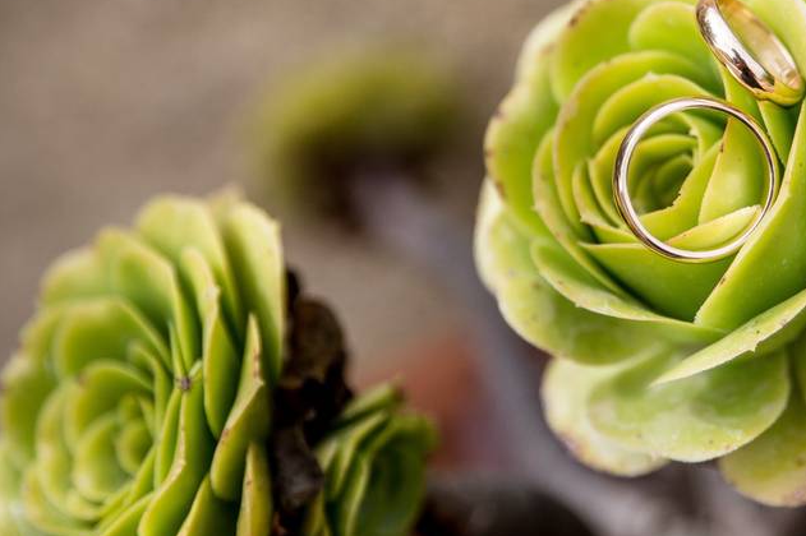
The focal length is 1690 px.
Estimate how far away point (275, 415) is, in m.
0.229
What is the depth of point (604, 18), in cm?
22.6
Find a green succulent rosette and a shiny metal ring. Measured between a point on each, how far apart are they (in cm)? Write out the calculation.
Green succulent rosette: pixel (698, 185), depth ≈ 21.5 cm
Shiny metal ring: pixel (627, 160), depth ≈ 21.2 cm
Gap in the image plane ≈ 1.0 cm
Depth gap = 21.5 - 21.2 = 0.3 cm
Total distance = sqrt(gap in the image plane^2 + depth gap^2) = sqrt(1.0^2 + 0.3^2) = 1.0 cm
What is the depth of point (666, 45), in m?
0.224
